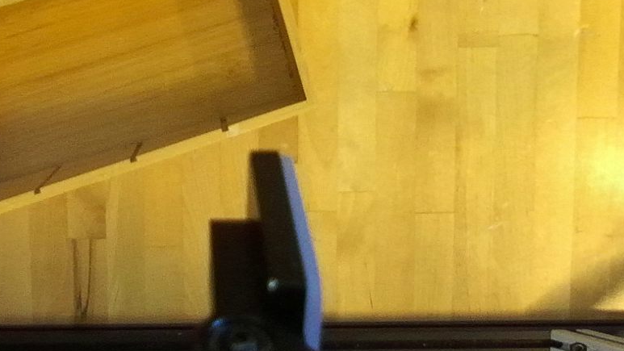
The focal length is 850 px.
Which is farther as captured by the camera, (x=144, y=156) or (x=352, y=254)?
(x=352, y=254)

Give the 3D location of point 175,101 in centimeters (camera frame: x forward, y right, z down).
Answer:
(59.3, -9.7, -5.3)

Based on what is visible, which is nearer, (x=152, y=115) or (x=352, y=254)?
(x=152, y=115)

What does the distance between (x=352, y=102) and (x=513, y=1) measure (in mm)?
132

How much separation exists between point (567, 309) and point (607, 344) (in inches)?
1.39

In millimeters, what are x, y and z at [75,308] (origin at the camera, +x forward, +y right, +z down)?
(620, -176, 100)

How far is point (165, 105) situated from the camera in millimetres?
592

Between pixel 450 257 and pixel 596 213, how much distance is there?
0.108 m

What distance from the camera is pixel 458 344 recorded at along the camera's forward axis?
64.2 centimetres

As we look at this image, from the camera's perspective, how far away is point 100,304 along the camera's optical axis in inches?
24.49

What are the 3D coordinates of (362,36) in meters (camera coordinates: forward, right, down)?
(0.610, 0.035, -0.099)

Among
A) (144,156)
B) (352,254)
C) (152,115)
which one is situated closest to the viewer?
(144,156)

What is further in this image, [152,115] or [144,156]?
[152,115]

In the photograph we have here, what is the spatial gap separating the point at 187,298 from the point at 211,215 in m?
0.066

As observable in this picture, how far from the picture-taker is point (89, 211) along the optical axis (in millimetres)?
608

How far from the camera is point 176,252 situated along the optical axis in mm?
622

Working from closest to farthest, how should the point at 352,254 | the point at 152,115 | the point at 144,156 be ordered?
the point at 144,156 < the point at 152,115 < the point at 352,254

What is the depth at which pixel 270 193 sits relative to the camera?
13.1 centimetres

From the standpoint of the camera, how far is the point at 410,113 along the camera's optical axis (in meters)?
0.624

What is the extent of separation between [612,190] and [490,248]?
0.314 ft

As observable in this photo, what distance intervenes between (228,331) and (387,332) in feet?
1.800

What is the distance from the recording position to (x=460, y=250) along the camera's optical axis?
64.7cm

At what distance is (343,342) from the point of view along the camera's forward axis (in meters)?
0.638
